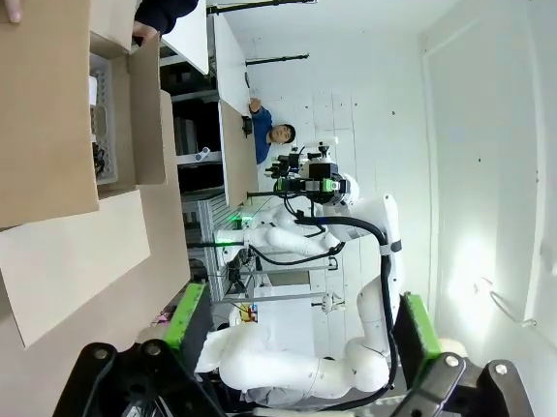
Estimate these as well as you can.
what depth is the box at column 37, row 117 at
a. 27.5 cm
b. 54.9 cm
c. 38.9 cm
a.
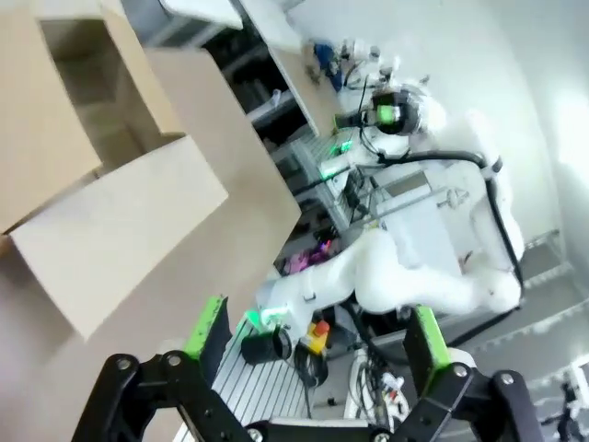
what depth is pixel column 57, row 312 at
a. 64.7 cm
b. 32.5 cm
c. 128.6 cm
b.
